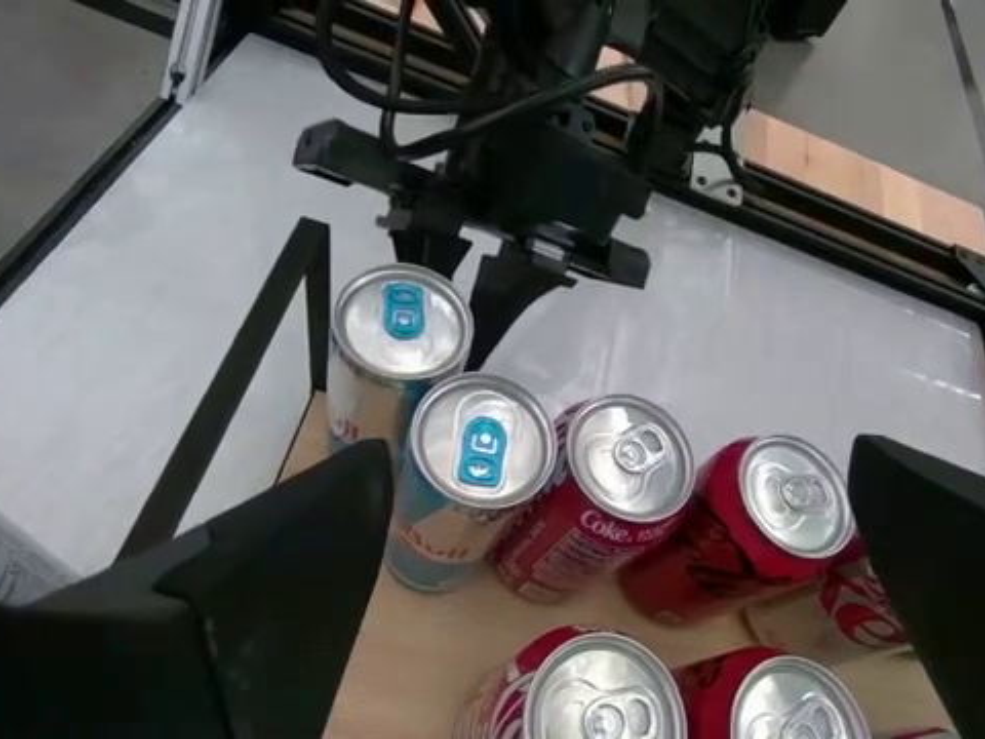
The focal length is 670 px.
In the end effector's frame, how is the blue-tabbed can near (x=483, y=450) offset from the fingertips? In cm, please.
It's 3.8 centimeters to the left, 5.2 centimeters down and 11.0 centimeters forward.
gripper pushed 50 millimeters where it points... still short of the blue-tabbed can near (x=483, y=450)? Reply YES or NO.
YES.
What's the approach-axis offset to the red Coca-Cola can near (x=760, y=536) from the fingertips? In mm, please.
The red Coca-Cola can near (x=760, y=536): 130 millimeters.
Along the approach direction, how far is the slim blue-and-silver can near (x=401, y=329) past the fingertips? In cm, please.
Close to 13.9 centimeters.
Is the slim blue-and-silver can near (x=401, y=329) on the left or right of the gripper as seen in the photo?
From what I can see, left.
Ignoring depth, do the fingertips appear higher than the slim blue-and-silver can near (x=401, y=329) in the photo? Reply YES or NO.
NO.
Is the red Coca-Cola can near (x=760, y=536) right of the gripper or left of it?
My answer: right.
